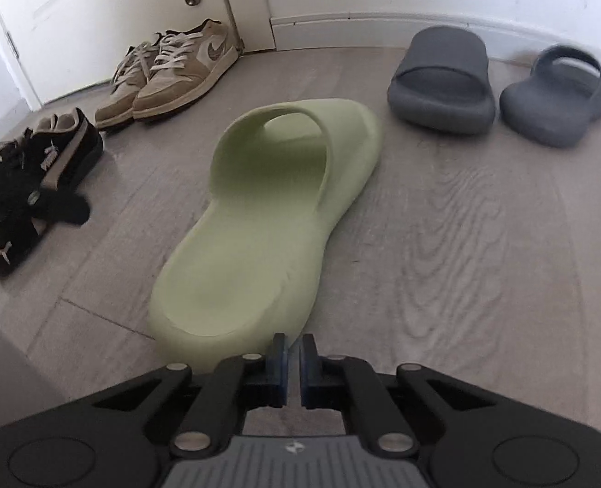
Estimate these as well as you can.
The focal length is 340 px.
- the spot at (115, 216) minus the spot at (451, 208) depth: 2.5 inches.
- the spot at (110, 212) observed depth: 12.6 inches.
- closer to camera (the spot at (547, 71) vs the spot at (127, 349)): The spot at (127, 349).
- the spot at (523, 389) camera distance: 6.1 inches.
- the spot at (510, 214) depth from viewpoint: 9.3 inches.
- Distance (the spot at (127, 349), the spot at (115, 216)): 6.3 inches.
